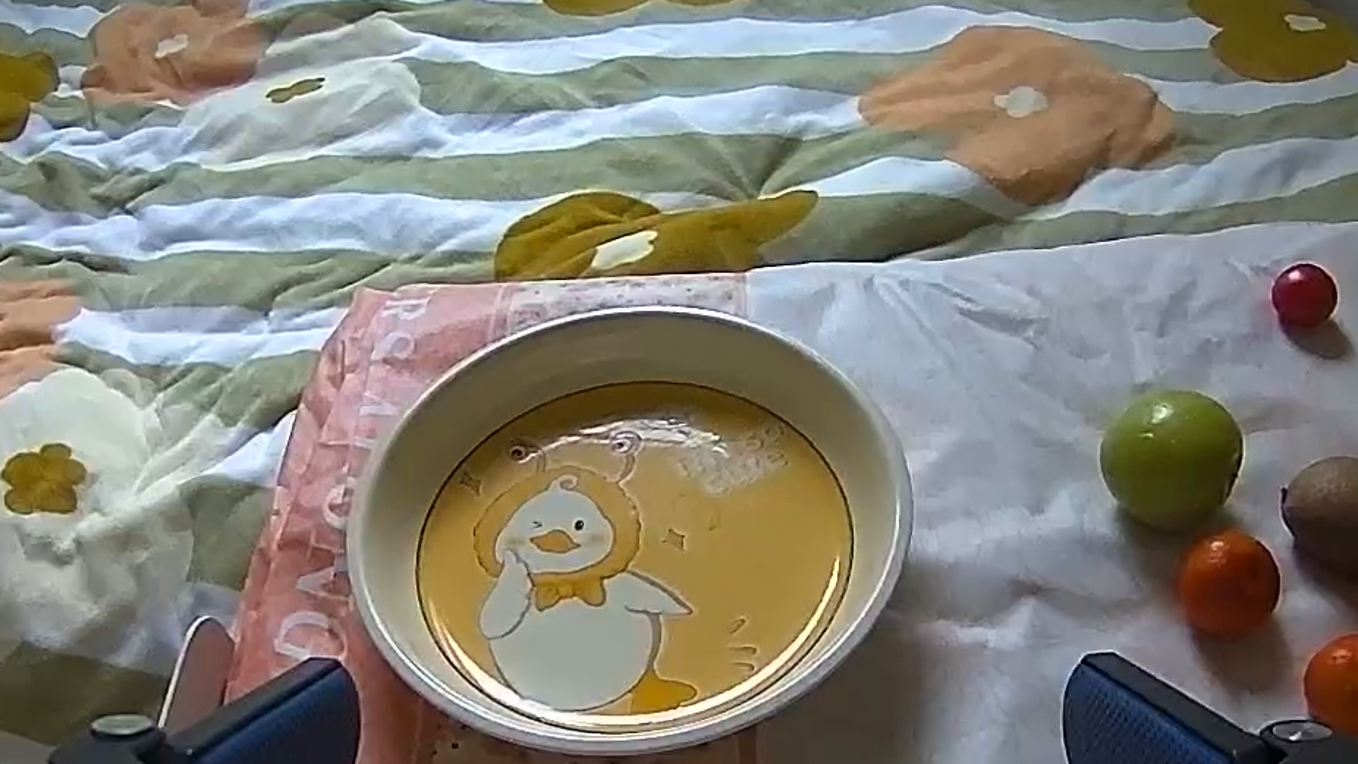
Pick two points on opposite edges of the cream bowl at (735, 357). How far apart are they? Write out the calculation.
Physical span ≈ 19.7 cm
Edges: (351, 577), (910, 484)
Apparent span = √((910 − 351)² + (577 − 484)²) = 567 px
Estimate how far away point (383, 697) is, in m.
0.363
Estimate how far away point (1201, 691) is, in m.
0.346
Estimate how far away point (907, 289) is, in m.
0.498
